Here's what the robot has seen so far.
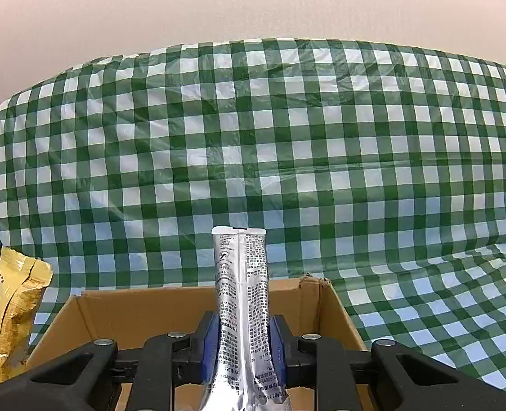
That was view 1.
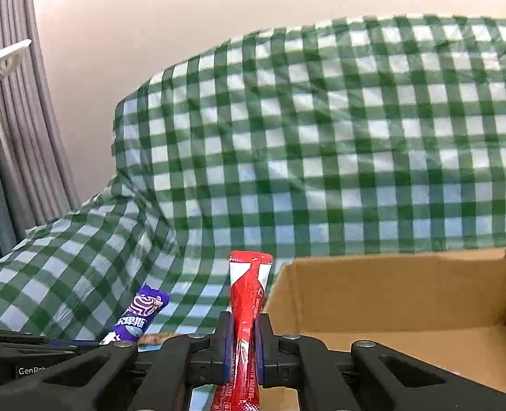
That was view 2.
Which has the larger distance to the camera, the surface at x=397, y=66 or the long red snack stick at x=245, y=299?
the surface at x=397, y=66
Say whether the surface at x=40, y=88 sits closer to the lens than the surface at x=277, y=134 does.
no
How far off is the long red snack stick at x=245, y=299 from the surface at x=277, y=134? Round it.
approx. 0.47 m
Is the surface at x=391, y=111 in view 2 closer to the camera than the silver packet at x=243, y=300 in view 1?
no
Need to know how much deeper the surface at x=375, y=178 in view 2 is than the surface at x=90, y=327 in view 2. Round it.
approx. 0.08 m
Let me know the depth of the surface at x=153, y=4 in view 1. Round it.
approx. 0.65 m
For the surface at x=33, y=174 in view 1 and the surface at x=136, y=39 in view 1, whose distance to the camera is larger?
the surface at x=136, y=39 in view 1
